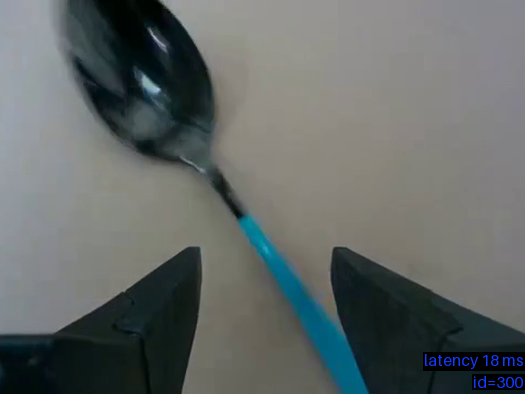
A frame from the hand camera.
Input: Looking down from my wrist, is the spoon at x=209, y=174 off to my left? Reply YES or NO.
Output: YES.
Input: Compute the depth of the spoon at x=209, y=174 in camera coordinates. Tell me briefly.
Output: Measured from the camera, the spoon at x=209, y=174 is 0.132 m away.
